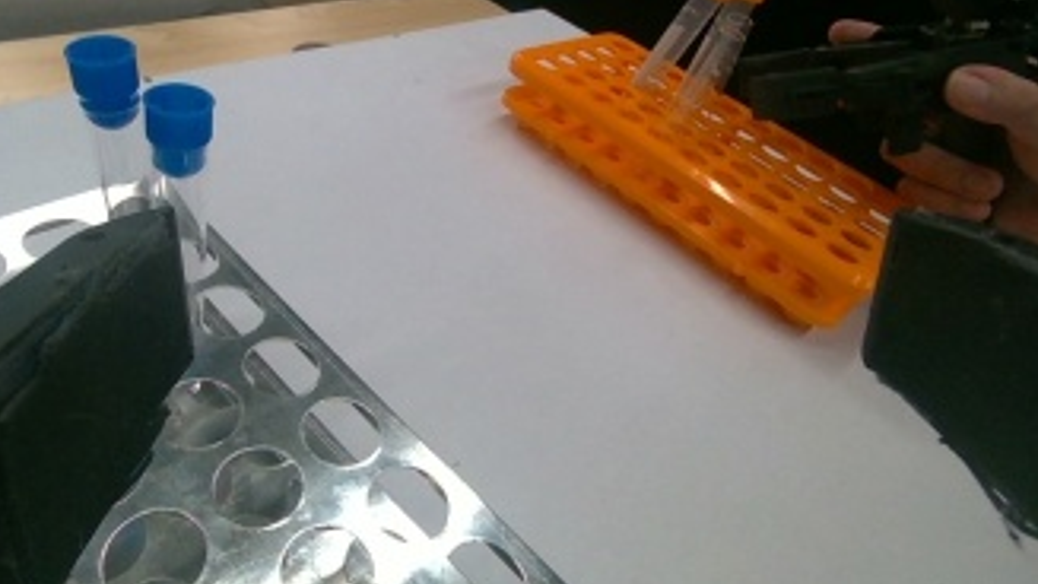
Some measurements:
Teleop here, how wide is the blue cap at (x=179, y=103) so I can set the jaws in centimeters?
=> 1.4 centimeters
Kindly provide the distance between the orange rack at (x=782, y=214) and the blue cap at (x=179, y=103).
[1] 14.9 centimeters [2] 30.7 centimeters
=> 2
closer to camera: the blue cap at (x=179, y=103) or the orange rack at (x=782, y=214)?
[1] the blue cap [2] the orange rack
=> 1
